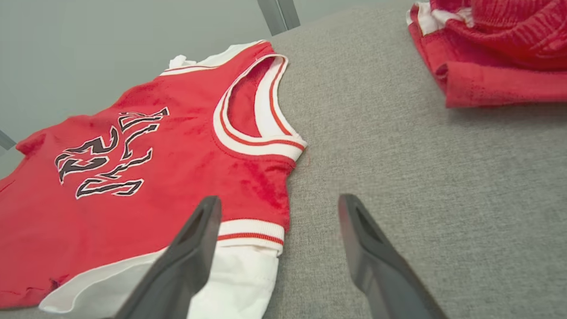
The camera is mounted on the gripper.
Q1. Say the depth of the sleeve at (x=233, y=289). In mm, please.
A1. 147

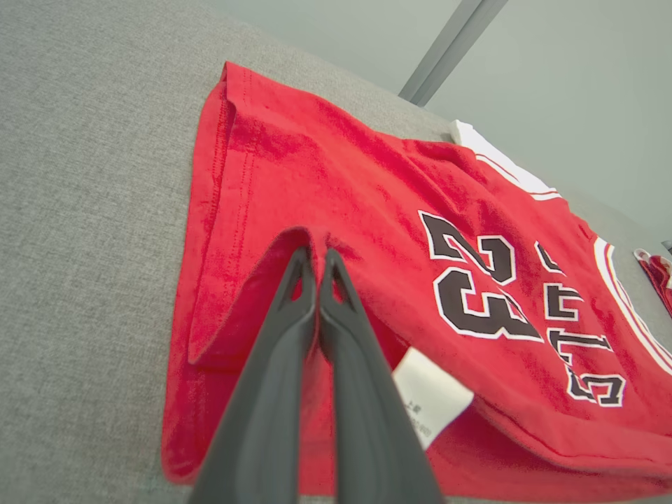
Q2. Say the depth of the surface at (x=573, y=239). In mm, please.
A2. 332

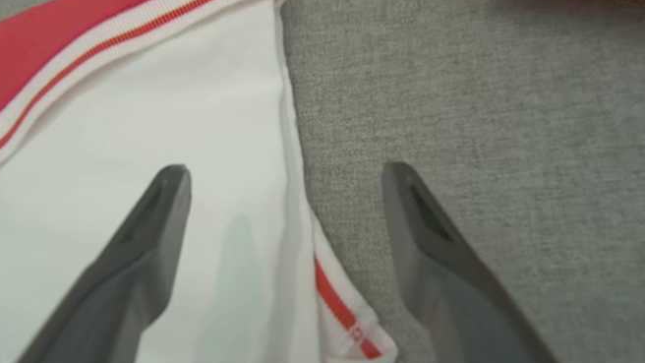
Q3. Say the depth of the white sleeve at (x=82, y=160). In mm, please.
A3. 140

